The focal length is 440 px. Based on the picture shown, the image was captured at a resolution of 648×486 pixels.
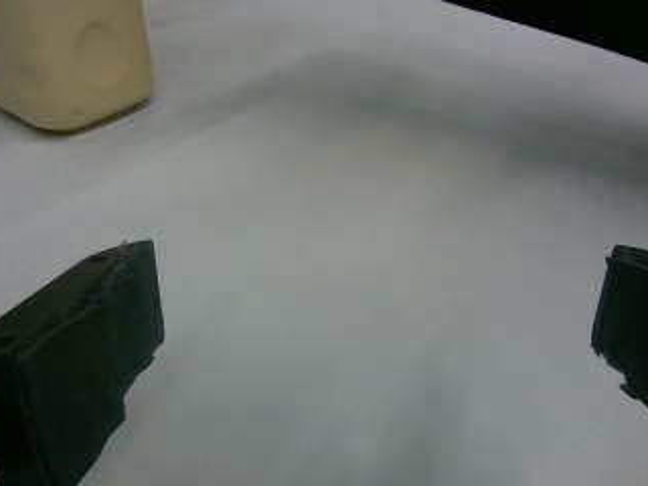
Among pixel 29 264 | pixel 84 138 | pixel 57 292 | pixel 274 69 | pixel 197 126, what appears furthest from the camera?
pixel 274 69

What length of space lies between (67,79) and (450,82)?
289mm

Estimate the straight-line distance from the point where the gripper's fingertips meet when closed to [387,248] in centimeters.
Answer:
10.9

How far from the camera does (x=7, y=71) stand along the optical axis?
0.231 metres

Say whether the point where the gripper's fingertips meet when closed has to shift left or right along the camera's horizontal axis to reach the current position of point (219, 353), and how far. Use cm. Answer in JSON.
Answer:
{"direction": "left", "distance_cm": 5.2}

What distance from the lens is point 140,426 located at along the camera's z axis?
0.146 m

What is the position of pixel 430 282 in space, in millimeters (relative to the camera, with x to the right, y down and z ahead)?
(50, 19, 206)

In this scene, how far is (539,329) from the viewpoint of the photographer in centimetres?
19.4

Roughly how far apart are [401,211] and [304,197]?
54 millimetres

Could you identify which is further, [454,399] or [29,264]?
[29,264]

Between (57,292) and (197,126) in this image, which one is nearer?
(57,292)

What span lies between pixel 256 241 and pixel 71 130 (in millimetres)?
142

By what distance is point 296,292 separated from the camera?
0.635ft

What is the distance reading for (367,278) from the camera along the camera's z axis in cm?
20.4

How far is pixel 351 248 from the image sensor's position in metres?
0.217

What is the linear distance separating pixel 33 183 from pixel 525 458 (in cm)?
25.4

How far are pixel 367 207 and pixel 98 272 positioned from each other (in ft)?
0.589

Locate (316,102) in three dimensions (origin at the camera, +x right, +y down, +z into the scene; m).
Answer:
(-0.005, -0.103, 0.323)

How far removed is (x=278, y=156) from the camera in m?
0.267

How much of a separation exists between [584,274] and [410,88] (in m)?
0.209

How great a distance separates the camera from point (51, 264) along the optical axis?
19.0 cm

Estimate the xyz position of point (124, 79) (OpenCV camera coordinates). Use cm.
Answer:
(-11.9, -9.7, 26.5)

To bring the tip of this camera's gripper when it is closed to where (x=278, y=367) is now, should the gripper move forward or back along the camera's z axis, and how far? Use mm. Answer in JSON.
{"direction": "forward", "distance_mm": 53}

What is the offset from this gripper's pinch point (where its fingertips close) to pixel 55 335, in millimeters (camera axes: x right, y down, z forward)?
(-49, 5, -53)

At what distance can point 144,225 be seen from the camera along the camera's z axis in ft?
0.698

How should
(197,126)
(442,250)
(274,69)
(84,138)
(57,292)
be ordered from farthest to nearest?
(274,69) > (197,126) > (84,138) > (442,250) > (57,292)

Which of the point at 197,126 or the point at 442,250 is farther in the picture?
the point at 197,126
